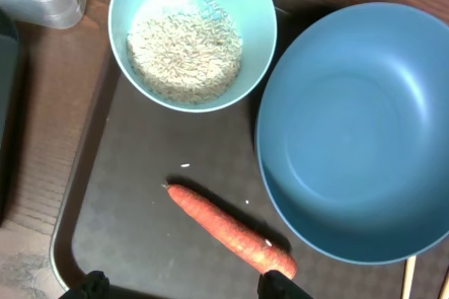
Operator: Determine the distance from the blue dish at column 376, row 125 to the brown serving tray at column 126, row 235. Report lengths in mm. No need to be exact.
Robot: About 246 mm.
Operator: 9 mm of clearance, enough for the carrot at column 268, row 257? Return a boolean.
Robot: False
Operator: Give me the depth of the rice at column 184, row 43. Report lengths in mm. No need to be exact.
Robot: About 260 mm.
